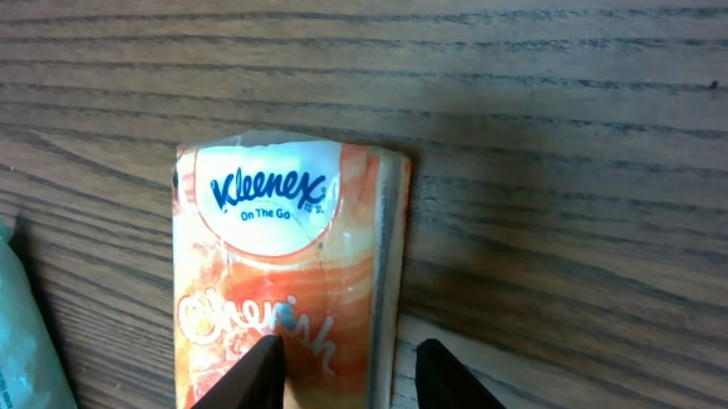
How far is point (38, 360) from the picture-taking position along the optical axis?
0.134 metres

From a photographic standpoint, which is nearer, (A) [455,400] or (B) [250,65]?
(A) [455,400]

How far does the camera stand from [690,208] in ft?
0.299

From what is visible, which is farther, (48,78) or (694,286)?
(48,78)

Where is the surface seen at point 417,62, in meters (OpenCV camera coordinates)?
(0.013, -0.035, 0.102)

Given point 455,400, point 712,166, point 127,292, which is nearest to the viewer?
point 455,400

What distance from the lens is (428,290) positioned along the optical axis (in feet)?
0.354

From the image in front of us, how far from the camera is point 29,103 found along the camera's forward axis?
134 mm

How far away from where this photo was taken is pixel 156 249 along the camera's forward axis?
128mm

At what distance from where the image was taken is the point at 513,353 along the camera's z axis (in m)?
0.104

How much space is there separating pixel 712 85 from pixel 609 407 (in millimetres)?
77

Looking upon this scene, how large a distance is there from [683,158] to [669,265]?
0.024 metres

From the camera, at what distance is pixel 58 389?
0.138 metres

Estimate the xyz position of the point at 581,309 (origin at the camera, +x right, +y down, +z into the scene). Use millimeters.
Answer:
(53, 25, 99)

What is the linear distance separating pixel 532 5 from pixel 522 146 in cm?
3.2

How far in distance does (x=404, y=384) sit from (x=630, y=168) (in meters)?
0.079

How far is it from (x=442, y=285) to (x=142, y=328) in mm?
100

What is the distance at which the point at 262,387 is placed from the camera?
0.074m

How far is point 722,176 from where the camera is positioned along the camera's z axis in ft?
0.292

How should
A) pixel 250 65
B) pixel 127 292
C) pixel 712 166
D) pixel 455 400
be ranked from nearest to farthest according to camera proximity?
pixel 455 400, pixel 712 166, pixel 250 65, pixel 127 292

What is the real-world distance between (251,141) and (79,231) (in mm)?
73

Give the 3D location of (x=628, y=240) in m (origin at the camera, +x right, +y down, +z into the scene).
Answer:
(0.061, 0.008, 0.095)

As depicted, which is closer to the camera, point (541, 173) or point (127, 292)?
point (541, 173)
